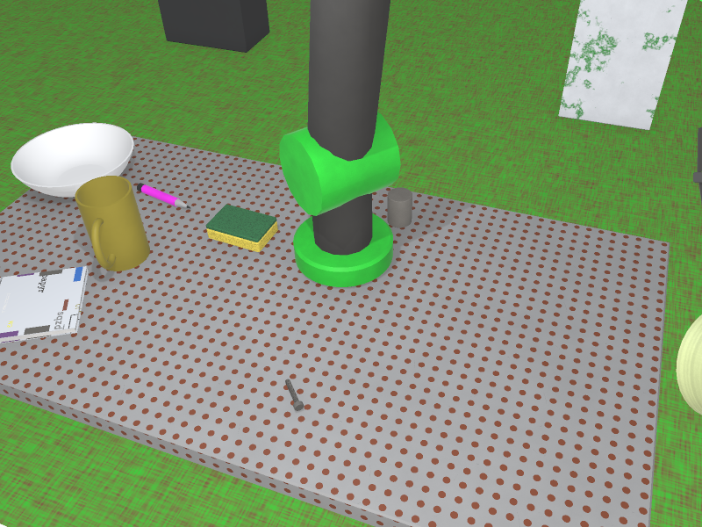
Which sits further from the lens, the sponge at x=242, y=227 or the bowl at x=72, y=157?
the bowl
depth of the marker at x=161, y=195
41.7 inches
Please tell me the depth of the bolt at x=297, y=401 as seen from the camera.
29.8 inches
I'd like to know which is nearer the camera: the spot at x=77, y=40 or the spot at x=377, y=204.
the spot at x=377, y=204
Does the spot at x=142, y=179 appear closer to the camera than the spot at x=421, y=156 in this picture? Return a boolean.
true
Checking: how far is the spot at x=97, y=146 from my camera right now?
45.5 inches
